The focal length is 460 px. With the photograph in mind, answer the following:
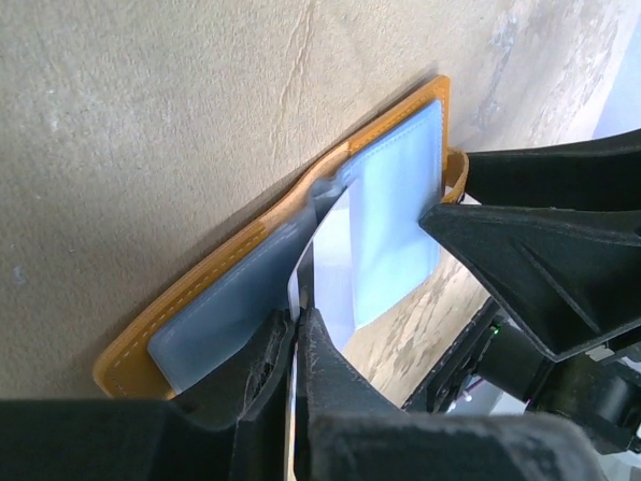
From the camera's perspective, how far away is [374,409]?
0.073m

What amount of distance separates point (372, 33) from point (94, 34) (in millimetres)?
88

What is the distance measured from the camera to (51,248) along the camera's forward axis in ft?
0.302

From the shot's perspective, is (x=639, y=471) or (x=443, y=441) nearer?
(x=443, y=441)

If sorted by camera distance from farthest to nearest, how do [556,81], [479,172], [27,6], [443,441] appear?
[556,81] > [479,172] > [27,6] > [443,441]

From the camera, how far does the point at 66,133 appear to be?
8.5 cm

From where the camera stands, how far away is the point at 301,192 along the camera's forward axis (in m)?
0.145

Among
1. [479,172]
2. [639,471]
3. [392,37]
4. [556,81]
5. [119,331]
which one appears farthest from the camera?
[639,471]

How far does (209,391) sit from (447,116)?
0.161 metres

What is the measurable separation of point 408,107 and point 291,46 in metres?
0.065

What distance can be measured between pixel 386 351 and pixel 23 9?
0.839 ft

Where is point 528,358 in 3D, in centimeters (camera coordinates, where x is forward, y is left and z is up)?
(43.9, -19.9, -11.3)

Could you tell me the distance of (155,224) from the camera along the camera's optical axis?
11.0 cm

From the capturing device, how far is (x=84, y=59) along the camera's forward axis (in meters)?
0.082

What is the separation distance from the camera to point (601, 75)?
44.1 centimetres

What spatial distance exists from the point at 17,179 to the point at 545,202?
20.9 centimetres

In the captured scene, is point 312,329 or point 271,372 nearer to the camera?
point 271,372

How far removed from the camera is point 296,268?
14.2cm

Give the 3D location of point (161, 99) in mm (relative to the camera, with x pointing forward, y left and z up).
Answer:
(97, 33, 30)

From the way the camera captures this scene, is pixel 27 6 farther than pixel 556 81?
No

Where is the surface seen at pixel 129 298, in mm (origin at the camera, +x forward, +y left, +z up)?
(113, 47, -14)

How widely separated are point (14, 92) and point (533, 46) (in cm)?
26.4

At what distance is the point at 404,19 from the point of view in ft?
0.499
